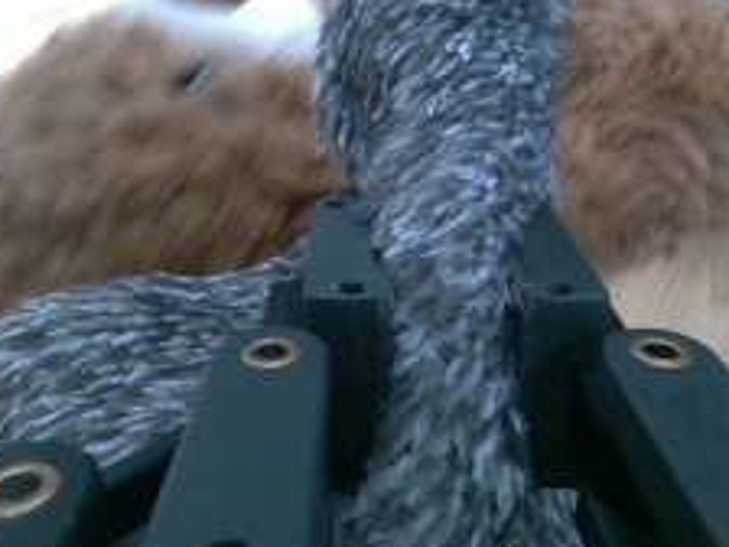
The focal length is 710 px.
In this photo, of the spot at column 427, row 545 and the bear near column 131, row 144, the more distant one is the bear near column 131, row 144.
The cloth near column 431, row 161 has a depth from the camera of 0.094 m.
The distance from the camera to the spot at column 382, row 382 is 0.087 m.
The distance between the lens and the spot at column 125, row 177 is 0.177 m.
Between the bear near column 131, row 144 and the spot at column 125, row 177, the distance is 0.008 m.
